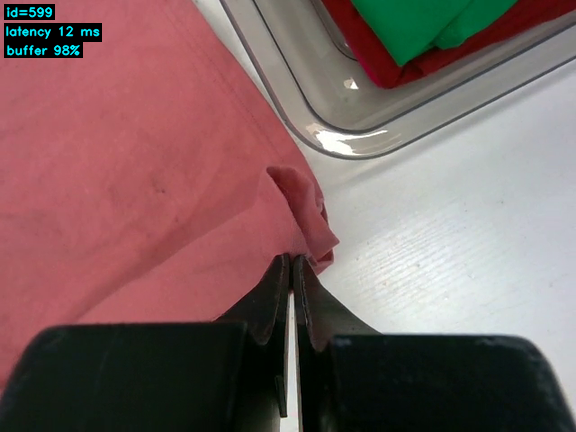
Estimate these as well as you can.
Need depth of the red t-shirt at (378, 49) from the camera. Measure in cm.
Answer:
Around 20.5 cm.
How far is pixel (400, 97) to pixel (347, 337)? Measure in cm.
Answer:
Around 24.9 cm.
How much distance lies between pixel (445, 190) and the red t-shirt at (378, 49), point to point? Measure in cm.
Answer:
Around 11.1 cm.
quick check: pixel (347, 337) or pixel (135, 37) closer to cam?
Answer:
Pixel (347, 337).
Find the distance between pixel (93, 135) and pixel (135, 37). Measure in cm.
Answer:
Around 8.0 cm.
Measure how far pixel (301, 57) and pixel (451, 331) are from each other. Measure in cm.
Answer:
Around 23.0 cm.
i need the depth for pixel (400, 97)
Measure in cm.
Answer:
Around 25.1 cm.
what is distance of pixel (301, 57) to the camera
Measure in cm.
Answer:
Around 25.3 cm.
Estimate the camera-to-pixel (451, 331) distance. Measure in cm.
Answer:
Around 26.4 cm.
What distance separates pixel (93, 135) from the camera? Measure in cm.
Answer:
Around 26.5 cm.
